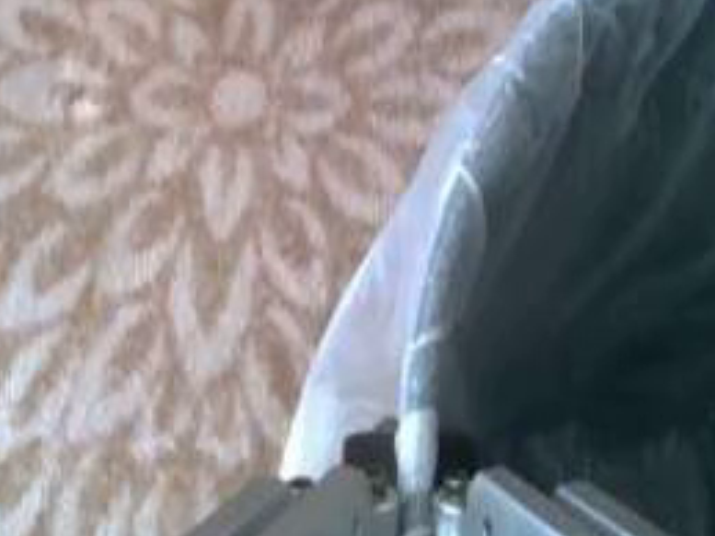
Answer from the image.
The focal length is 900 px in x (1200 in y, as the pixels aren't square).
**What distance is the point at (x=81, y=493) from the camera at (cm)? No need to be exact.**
I'd say 45 centimetres.

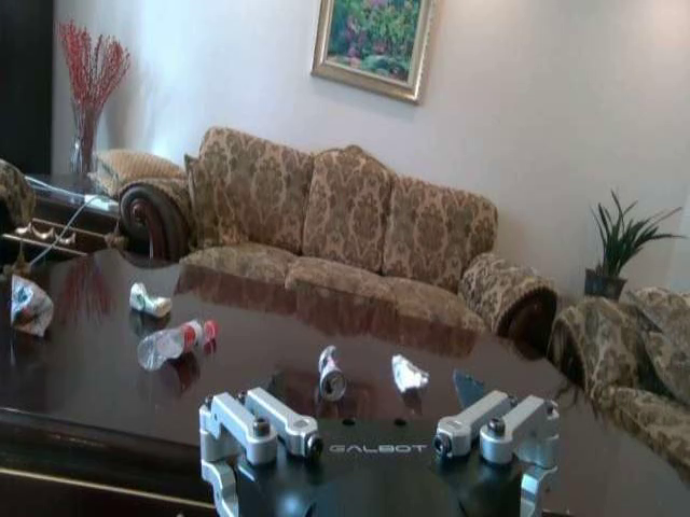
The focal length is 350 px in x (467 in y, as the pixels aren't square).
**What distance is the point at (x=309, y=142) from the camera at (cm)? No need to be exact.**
I'd say 260 centimetres.

